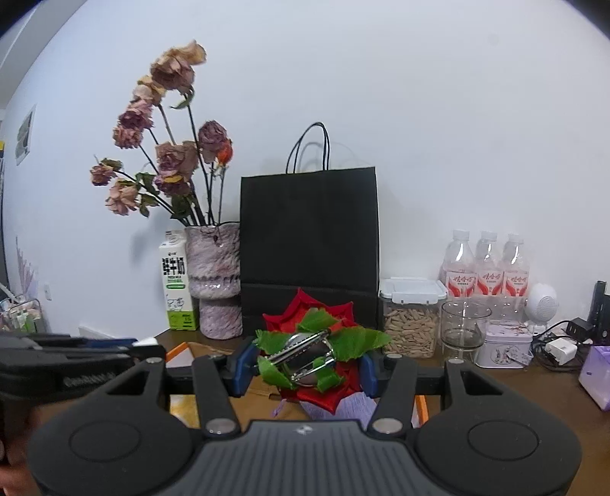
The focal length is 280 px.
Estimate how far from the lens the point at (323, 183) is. ~0.454 m
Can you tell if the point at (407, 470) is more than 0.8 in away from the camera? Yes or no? Yes
